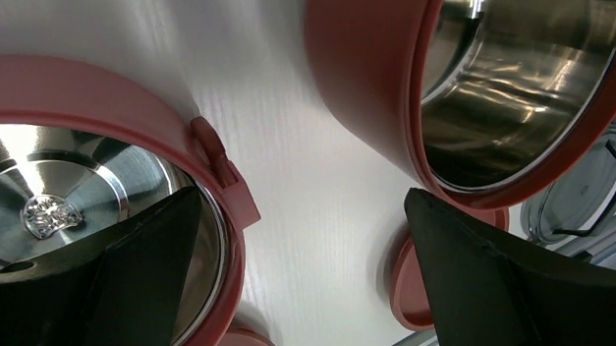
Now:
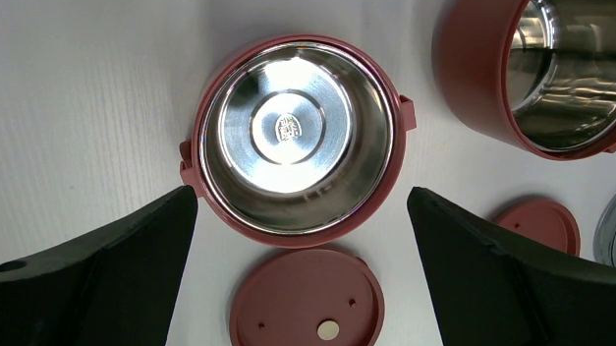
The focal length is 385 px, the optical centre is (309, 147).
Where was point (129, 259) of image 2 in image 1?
on the gripper
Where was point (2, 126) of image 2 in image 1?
out of view
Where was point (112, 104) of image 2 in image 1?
out of view
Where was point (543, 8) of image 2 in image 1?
out of view
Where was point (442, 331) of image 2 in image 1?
on the gripper
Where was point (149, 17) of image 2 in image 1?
out of view
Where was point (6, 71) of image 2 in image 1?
out of view
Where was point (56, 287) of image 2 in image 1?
on the gripper
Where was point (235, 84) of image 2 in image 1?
out of view
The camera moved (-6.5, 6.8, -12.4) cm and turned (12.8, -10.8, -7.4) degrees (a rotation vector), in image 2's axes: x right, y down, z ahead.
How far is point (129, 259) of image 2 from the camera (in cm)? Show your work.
Same point in image 1: it moves with the camera, so can't triangulate
Depth ≈ 9.3 cm
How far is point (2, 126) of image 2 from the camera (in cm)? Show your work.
Same point in image 1: out of view, so can't triangulate
Depth ≈ 25.9 cm
